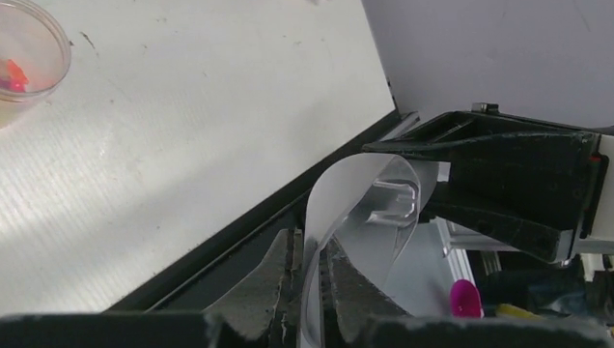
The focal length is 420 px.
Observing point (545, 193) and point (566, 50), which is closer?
point (545, 193)

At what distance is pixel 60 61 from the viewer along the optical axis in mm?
277

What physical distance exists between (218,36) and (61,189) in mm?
254

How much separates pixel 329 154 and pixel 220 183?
0.673ft

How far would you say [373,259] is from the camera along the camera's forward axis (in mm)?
181

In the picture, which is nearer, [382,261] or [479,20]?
[382,261]

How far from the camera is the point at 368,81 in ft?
2.421

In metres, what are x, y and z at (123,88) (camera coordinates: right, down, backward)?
(-0.182, -0.085, -0.421)

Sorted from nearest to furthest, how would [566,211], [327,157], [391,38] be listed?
[566,211] < [327,157] < [391,38]

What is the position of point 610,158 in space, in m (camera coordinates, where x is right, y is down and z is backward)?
(0.168, -0.009, -0.225)

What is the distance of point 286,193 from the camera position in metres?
0.568

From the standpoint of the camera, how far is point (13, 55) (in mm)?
257

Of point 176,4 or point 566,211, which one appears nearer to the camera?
point 566,211

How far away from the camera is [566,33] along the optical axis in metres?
0.645

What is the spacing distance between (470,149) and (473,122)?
39 mm

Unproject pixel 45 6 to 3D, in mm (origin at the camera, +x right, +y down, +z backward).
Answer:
(-232, -148, -377)

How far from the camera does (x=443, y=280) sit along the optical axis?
0.832 metres

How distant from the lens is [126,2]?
0.432 m

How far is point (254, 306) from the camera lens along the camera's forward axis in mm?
78

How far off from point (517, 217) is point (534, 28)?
55.5cm

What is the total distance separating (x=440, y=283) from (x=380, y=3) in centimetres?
55.6

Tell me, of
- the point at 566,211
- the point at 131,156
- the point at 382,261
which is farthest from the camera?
the point at 131,156

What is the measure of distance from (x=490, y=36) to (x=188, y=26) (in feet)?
1.672
